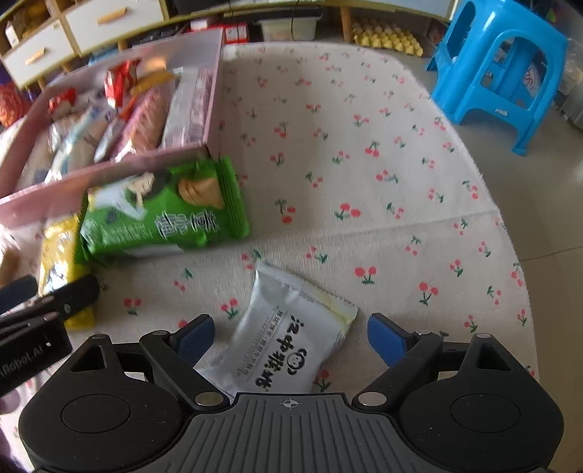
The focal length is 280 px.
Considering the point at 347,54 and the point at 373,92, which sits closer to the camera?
the point at 373,92

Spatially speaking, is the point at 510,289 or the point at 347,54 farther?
the point at 347,54

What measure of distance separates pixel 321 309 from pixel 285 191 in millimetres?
87

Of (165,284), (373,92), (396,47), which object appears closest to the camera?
(165,284)

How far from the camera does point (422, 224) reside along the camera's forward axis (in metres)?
0.183

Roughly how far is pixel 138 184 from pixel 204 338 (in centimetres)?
9.8

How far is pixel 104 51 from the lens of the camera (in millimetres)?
719

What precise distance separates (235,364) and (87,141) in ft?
0.760

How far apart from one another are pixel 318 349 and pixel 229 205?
0.313 ft

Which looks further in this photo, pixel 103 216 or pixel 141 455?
pixel 103 216

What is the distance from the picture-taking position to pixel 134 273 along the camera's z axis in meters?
0.166

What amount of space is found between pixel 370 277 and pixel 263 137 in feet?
0.454

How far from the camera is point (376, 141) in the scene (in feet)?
0.714

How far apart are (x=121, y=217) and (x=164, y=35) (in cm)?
99.6

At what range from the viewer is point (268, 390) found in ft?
0.392

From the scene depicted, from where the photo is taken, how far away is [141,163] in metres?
0.155

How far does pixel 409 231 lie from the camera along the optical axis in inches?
7.10

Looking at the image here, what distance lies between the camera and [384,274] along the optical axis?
16.8 cm

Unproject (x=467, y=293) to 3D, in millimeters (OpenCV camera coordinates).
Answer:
(120, 37, 159)

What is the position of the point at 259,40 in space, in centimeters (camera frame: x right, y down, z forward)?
(-12.1, -74.4, 85.6)

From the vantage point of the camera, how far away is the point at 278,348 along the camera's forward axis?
0.139m

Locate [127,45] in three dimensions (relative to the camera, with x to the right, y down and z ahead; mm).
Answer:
(-617, -735, 732)

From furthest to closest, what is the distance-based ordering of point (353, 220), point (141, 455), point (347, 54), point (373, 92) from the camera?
point (347, 54), point (373, 92), point (353, 220), point (141, 455)
